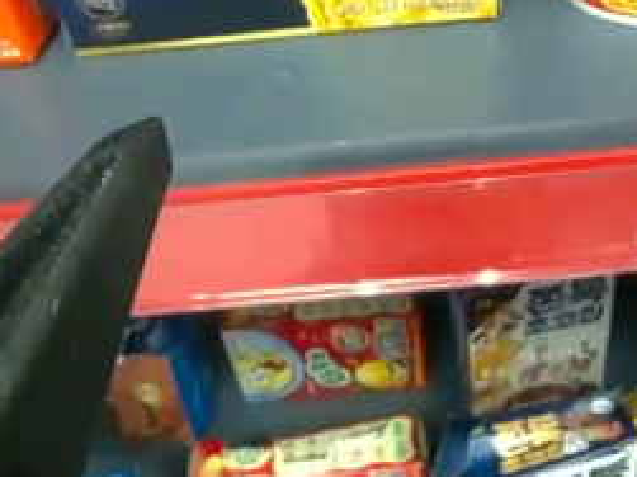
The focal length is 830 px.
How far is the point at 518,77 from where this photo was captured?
27.7cm

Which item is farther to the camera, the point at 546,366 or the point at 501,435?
the point at 546,366

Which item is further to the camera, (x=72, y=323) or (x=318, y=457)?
(x=318, y=457)

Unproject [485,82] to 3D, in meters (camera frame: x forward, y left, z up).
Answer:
(0.277, -0.058, 0.053)

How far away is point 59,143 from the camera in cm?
29.3

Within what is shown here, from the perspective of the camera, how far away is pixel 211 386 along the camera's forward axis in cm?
69.0

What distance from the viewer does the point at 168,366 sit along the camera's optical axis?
635 millimetres

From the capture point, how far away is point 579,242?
260 mm

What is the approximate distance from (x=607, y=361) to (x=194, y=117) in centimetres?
49.8

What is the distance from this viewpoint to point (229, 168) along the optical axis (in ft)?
0.891

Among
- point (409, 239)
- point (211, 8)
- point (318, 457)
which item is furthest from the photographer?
point (318, 457)

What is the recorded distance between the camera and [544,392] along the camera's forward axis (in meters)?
0.631

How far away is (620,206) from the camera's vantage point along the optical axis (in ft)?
0.833

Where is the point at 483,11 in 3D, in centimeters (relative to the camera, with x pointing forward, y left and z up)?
(30.0, -6.2, 8.4)

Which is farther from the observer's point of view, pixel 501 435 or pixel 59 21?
pixel 501 435

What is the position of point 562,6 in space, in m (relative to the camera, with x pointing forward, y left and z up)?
(0.301, -0.092, 0.088)

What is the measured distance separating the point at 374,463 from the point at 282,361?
145mm

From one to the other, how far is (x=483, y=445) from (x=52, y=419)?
0.415 m

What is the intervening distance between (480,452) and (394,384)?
21.7cm

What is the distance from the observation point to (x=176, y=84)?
30.4cm

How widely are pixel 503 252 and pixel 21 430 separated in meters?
0.202

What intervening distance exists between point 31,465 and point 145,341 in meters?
0.552

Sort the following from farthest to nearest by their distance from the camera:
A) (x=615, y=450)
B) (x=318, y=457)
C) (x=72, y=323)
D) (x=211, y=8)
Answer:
(x=318, y=457), (x=615, y=450), (x=211, y=8), (x=72, y=323)
